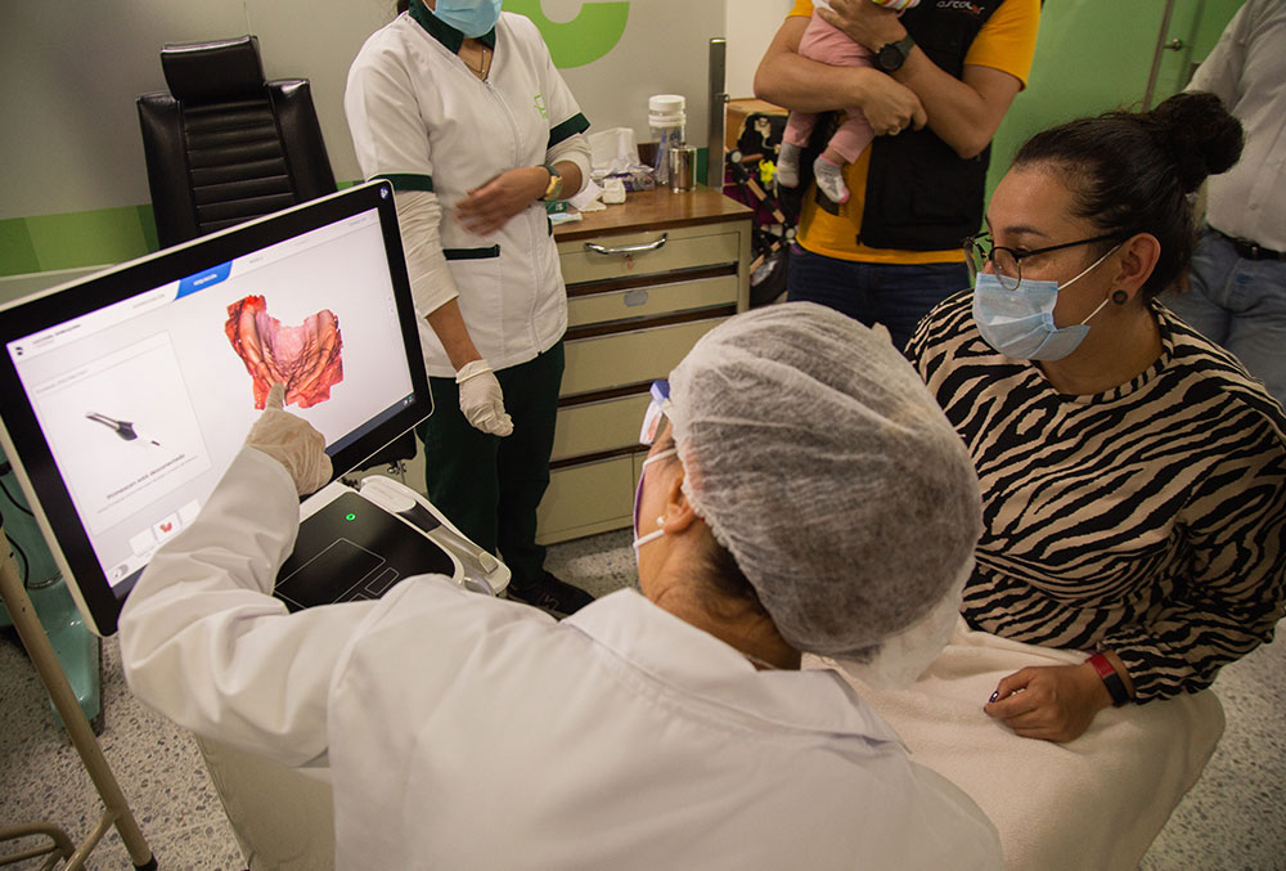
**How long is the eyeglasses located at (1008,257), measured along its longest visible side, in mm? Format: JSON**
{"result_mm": 164}

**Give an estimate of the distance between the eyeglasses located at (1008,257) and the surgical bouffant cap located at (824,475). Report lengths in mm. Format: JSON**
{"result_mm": 527}

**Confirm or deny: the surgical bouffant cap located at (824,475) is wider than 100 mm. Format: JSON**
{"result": true}

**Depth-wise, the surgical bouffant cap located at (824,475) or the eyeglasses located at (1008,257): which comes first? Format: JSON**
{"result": "surgical bouffant cap"}

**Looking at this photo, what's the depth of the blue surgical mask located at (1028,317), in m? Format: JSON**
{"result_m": 1.029}

